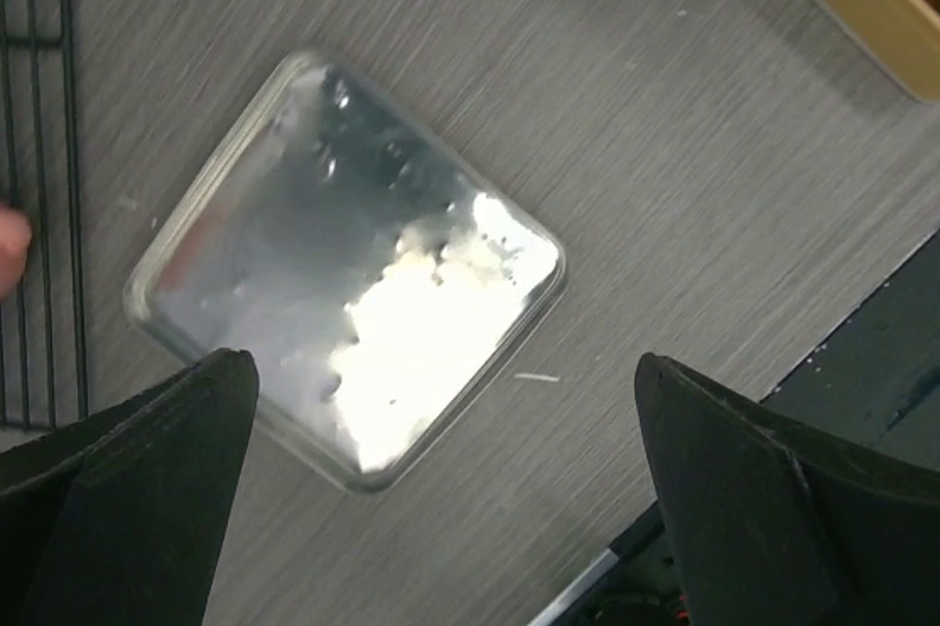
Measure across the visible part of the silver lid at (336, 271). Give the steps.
Physical size: about 19.1 cm
Endpoints: (206, 163), (478, 390)
Size in the image = sqrt((478 - 206)^2 + (390 - 163)^2) = 354 px
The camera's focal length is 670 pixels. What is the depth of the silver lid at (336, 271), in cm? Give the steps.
Distance from the camera = focal length * physical size / size in the image = 670 * 19.1 / 354 = 36.1 cm
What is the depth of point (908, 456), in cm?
35.9
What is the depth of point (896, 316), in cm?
34.5
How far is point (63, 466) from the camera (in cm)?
8.1
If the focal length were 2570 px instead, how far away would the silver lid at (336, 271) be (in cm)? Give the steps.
Distance from the camera = focal length * physical size / size in the image = 2570 * 19.1 / 354 = 138.7 cm
